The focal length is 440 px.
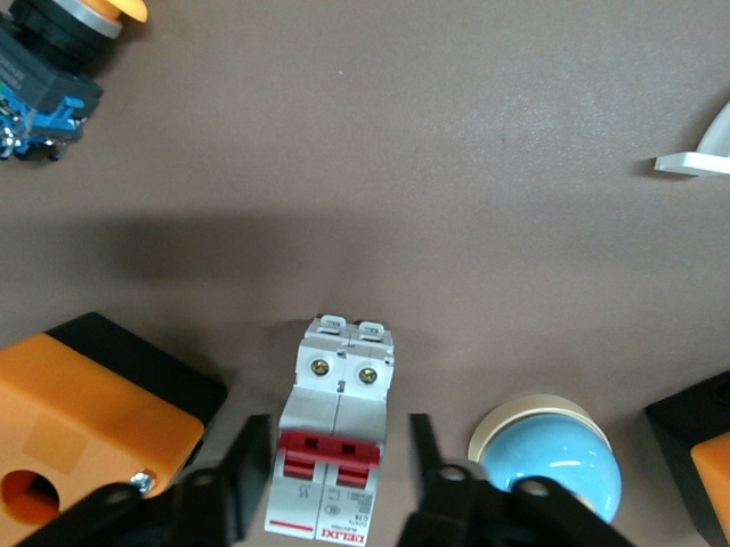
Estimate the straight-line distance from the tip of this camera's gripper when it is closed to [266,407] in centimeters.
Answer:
6.2

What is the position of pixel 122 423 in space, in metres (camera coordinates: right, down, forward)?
(-0.088, 0.053, 0.156)

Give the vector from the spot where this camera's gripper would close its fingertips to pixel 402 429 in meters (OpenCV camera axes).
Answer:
(0.027, 0.014, 0.049)

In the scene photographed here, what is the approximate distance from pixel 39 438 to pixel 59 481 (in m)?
0.017

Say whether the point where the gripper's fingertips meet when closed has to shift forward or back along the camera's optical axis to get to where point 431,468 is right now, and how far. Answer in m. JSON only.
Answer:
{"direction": "back", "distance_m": 0.044}

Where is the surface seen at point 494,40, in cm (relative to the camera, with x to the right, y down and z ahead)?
(5.1, -9.5, 17.6)

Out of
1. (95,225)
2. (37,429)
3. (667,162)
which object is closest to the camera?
(37,429)

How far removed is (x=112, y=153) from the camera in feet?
0.623

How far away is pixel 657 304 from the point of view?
196mm

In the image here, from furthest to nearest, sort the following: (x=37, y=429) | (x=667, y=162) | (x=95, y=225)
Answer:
1. (x=95, y=225)
2. (x=667, y=162)
3. (x=37, y=429)

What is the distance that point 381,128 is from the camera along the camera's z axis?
0.184 m

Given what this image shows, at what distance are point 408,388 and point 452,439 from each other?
0.112ft

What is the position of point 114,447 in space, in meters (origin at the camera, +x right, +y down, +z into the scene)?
(-0.085, 0.058, 0.147)

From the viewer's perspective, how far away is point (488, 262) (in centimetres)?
19.4

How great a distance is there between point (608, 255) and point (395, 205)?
0.315ft

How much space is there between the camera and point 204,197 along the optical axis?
0.632ft

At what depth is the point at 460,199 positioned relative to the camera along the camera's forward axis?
0.189 metres

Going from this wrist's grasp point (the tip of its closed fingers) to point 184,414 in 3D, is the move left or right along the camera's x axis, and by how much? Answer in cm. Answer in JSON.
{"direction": "left", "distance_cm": 6.4}

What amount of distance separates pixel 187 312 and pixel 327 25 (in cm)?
13.9

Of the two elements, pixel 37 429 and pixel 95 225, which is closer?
pixel 37 429

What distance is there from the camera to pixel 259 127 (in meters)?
0.186

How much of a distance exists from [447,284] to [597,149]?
84mm

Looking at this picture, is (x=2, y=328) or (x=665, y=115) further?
(x=2, y=328)

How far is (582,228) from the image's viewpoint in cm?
19.0

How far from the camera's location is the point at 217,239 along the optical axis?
196 millimetres

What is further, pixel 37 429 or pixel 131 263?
pixel 131 263

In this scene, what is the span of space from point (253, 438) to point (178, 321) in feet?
0.287
